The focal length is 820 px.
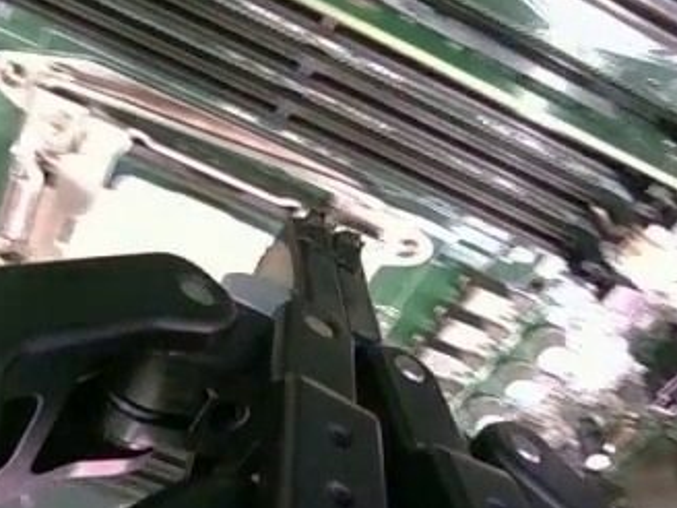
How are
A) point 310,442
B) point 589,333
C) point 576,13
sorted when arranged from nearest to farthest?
point 310,442 < point 576,13 < point 589,333

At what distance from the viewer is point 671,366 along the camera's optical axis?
20.1 centimetres

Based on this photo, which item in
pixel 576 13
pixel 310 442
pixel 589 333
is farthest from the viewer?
pixel 589 333

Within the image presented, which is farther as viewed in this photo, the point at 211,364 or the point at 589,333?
the point at 589,333

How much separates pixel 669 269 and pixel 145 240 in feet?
0.364

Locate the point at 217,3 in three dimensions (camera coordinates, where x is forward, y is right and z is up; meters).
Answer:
(0.157, -0.023, 0.048)

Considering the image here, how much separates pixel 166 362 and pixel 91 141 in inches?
3.19

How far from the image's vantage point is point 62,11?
0.157m

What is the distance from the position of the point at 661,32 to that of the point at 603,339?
0.080 meters

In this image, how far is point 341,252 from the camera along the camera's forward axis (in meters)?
0.154

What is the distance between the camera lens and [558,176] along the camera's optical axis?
6.97 inches

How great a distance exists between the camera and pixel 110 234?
0.181 meters

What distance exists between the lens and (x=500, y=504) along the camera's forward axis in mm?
94

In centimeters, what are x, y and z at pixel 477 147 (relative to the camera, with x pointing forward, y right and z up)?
(17.5, 2.8, 2.2)

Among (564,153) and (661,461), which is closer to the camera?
(564,153)

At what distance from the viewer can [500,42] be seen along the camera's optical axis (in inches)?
6.41

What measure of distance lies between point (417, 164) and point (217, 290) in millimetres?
73

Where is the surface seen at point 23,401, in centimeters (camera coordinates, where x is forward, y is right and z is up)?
(9.1, -3.7, -1.7)

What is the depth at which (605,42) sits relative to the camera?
16.6cm

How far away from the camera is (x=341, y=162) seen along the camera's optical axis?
6.95 inches

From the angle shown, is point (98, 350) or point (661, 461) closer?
point (98, 350)

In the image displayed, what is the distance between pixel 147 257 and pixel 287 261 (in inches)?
1.66
